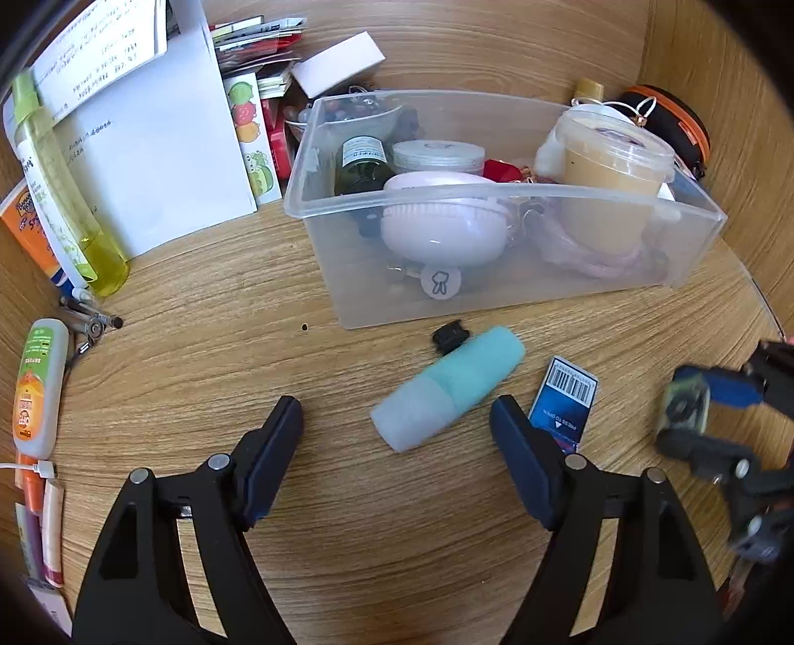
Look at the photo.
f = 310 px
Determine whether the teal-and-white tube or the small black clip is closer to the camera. the teal-and-white tube
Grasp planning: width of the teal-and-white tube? about 24 millimeters
